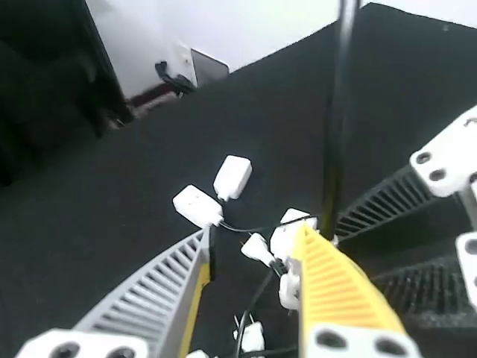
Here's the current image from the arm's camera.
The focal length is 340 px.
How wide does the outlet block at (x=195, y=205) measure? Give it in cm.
3.4 cm
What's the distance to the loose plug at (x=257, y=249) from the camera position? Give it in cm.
32.0 cm
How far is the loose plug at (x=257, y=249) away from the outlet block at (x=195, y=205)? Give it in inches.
3.2 in
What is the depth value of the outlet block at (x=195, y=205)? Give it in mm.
355 mm
